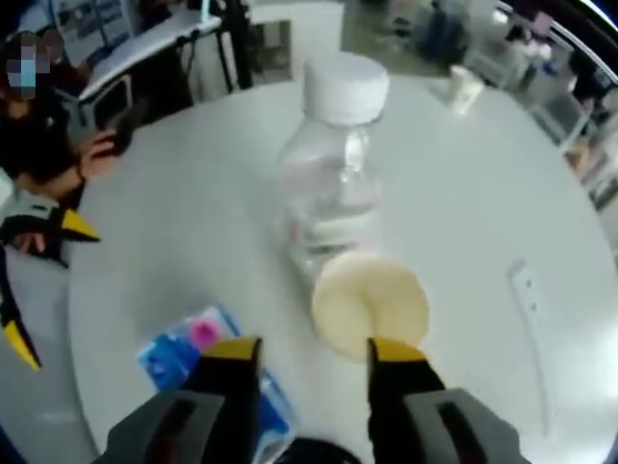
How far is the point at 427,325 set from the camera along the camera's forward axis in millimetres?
117

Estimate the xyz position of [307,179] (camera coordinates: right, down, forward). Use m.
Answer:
(0.000, -0.024, 0.105)

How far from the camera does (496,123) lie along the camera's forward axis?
14.51 inches

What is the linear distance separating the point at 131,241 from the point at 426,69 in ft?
10.34

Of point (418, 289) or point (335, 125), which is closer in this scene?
point (335, 125)

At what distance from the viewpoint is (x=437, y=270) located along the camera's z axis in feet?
0.71

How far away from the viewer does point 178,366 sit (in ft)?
0.49

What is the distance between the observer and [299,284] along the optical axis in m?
0.21

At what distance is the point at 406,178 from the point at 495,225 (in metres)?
0.14

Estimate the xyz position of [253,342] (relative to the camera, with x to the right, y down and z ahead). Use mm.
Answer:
(-25, 50, 97)

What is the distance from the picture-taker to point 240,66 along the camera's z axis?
1.550ft

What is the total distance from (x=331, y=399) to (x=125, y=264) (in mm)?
258

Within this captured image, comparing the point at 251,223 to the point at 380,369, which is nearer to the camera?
the point at 380,369

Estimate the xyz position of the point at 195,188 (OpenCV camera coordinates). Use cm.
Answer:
(-13.7, -5.3, 25.9)

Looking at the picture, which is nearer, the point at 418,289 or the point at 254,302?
the point at 418,289

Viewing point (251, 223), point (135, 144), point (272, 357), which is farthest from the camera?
point (135, 144)

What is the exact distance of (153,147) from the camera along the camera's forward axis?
301mm

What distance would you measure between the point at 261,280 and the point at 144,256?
0.14 meters

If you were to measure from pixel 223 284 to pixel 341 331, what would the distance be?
11.5 centimetres

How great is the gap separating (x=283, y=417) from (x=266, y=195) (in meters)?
0.22

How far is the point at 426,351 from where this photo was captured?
0.589 feet

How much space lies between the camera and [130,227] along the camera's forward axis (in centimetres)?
23.5

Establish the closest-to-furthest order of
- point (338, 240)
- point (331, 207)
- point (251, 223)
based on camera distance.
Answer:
point (331, 207), point (338, 240), point (251, 223)
